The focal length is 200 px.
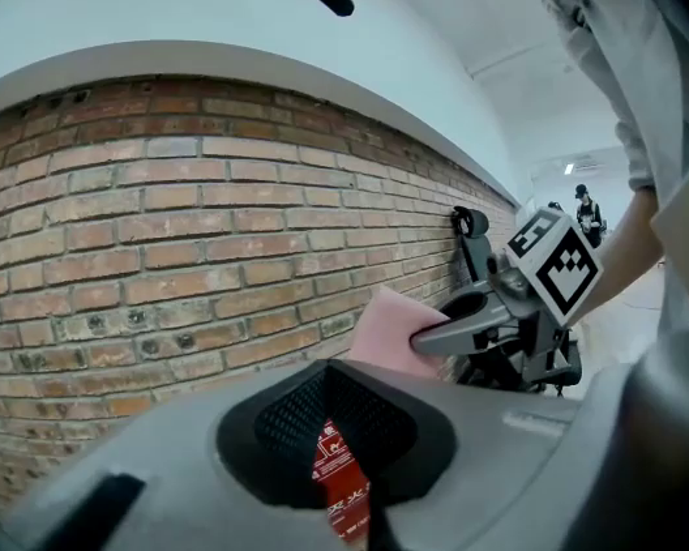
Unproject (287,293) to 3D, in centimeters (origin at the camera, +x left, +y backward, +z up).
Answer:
(13.3, -45.1, -4.3)

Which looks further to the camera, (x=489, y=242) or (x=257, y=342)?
(x=489, y=242)

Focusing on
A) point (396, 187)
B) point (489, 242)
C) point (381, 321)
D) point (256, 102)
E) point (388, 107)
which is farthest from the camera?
point (489, 242)

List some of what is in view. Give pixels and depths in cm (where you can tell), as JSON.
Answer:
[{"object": "cloth", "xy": [393, 325], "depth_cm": 21.1}, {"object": "box", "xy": [342, 483]}]

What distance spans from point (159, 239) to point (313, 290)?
0.364 meters

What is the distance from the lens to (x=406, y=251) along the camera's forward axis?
0.724m

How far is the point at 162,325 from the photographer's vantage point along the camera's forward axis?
0.287 metres

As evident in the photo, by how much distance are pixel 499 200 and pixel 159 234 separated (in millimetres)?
2734

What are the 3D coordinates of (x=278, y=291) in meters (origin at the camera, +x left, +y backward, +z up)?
(0.151, -0.436, -0.039)

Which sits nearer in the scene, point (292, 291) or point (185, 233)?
point (185, 233)

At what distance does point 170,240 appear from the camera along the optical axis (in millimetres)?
294

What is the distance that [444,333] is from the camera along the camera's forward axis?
0.615 feet

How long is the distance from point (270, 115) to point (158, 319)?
1.807 feet

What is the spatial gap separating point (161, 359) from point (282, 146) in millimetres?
565

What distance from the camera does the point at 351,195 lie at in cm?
56.3

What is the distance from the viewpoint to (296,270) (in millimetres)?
463

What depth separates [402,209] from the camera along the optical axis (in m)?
0.713

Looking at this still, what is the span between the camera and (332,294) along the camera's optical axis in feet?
1.734
